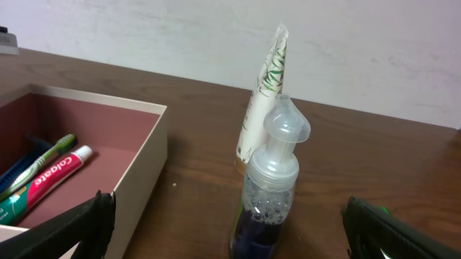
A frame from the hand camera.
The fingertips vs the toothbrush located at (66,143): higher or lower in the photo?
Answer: Lower
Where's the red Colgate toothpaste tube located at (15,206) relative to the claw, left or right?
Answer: left
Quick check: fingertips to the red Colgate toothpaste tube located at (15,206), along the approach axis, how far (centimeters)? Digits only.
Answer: 10.8
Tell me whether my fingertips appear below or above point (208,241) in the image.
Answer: Above
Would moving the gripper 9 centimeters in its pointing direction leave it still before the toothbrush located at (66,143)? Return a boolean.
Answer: True
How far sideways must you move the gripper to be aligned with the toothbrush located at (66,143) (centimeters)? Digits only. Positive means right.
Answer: -21.9
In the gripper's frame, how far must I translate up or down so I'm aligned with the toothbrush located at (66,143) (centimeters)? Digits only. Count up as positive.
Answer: -7.7
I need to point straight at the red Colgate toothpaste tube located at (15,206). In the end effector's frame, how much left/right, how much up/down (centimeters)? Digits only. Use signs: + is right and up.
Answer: (-21.8, -9.9)
